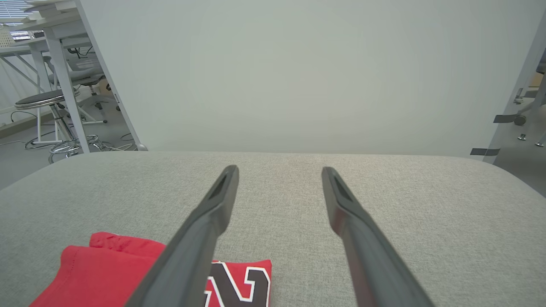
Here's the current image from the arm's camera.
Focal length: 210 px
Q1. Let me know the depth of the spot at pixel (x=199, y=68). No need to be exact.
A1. Around 25 inches

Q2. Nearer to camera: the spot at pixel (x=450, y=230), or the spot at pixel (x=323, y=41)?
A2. The spot at pixel (x=450, y=230)

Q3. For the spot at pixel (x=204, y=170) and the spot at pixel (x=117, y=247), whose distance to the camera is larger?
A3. The spot at pixel (x=204, y=170)

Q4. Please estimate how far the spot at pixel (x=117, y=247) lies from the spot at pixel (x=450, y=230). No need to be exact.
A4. Around 16 inches

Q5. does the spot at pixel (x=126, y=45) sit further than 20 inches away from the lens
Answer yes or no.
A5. Yes

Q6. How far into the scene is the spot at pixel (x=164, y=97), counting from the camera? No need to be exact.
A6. Around 28 inches

